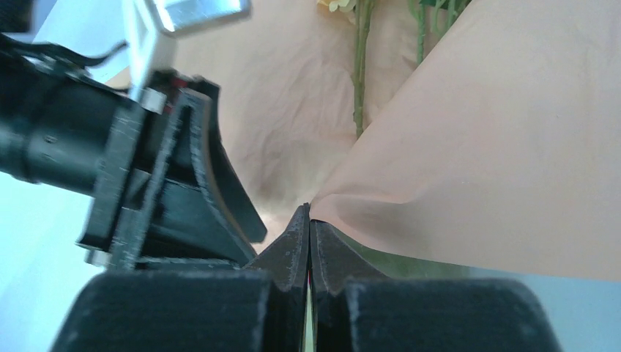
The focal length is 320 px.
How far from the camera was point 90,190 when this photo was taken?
0.504 feet

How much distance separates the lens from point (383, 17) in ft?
0.990

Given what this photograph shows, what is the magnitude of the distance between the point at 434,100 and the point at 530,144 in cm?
7.6

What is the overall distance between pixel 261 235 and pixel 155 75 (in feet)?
0.448

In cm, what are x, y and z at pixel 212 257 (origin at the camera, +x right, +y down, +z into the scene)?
(-5.2, 4.2, 16.3)

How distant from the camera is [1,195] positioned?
380 mm

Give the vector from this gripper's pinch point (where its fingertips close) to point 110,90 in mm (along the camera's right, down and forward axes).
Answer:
(-100, -60, 7)

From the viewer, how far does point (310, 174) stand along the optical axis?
11.41 inches

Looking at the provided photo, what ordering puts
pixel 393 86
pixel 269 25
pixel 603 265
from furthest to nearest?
pixel 269 25
pixel 393 86
pixel 603 265

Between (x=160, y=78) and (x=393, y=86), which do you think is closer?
(x=160, y=78)

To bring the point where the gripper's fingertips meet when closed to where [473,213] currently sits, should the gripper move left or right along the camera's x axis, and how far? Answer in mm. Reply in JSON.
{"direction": "right", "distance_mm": 117}

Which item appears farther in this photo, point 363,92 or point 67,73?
point 363,92

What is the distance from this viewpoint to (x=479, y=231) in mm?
224

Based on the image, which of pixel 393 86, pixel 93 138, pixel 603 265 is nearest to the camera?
pixel 93 138

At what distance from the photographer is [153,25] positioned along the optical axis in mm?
130

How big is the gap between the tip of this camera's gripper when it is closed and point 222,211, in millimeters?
43

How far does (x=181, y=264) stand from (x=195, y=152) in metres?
0.060

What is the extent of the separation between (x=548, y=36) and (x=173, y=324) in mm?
312

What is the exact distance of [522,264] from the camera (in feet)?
0.714

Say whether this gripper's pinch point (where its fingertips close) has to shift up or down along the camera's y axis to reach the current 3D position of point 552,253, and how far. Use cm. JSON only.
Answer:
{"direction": "down", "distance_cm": 3.7}

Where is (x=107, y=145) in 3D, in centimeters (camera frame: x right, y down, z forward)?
(-9.6, -1.4, 14.6)

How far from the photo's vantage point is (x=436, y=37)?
0.282 meters

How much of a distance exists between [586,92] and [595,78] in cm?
1.2

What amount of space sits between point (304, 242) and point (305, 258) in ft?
0.037

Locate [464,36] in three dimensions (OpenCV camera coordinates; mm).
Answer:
(121, -112, 251)

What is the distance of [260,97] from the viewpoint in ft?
1.061

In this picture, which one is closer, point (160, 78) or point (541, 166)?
point (160, 78)
